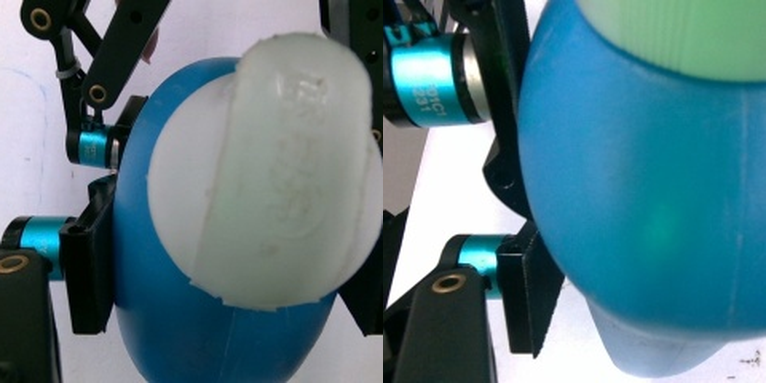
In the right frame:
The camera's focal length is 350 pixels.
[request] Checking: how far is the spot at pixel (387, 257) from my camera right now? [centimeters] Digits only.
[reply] 35
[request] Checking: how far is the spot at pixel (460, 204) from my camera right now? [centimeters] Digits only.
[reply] 29
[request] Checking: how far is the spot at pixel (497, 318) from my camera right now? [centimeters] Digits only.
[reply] 24
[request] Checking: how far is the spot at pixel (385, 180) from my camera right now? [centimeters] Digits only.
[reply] 82
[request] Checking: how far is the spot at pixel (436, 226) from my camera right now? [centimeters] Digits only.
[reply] 28
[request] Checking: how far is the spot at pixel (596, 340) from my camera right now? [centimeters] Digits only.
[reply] 22
